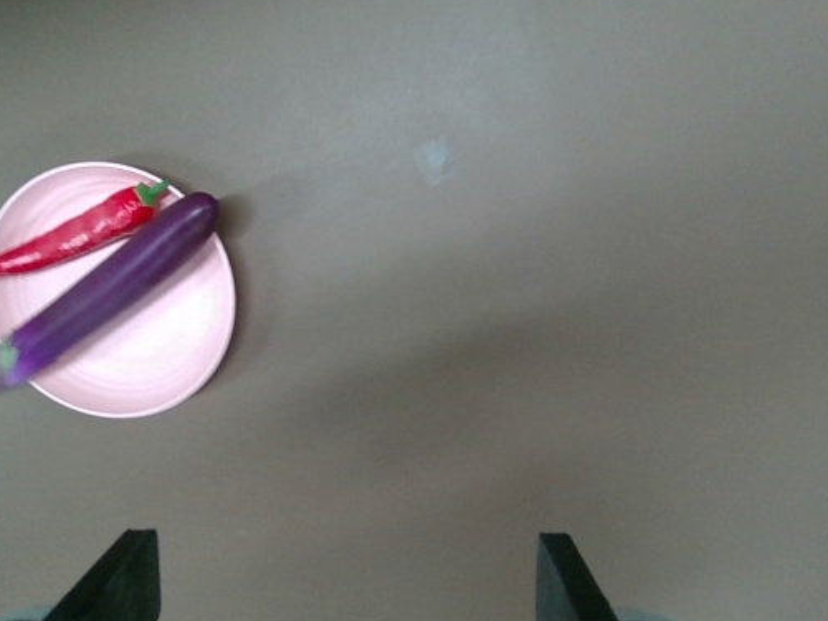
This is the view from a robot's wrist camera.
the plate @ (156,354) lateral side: left
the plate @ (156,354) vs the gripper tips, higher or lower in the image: higher
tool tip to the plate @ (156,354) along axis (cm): 35
